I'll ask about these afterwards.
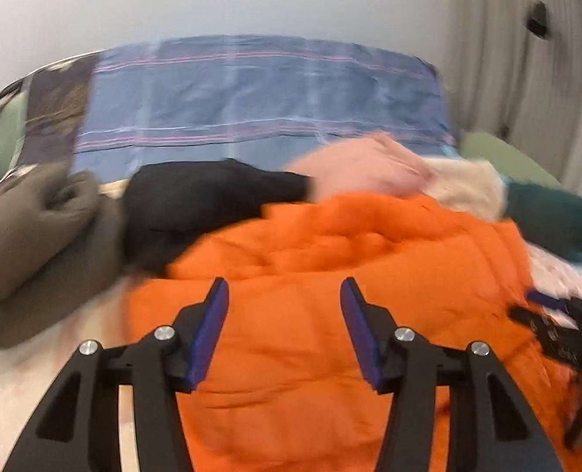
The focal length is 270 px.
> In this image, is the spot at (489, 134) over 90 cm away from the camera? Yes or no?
yes
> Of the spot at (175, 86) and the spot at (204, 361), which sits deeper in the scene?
the spot at (175, 86)
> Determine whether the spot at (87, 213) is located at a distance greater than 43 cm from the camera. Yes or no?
no
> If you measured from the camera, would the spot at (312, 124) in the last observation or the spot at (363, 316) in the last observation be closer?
the spot at (363, 316) in the last observation
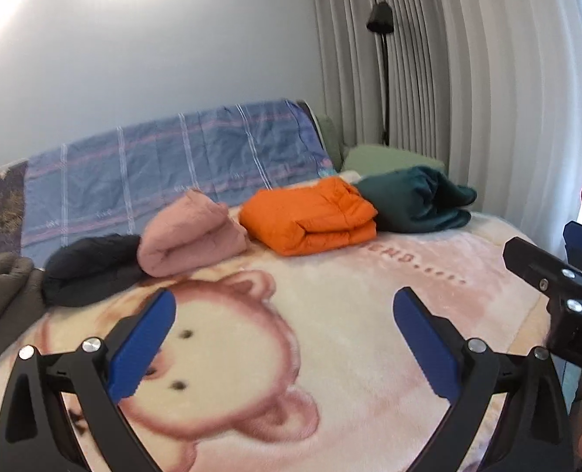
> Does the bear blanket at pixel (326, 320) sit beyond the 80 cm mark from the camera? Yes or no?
no
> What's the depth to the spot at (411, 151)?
approx. 120.0 cm
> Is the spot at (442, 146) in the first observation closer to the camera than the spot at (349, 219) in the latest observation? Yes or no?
no
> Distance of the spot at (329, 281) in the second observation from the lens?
approx. 42.4 cm
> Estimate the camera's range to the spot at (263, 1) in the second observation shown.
approx. 118.3 cm
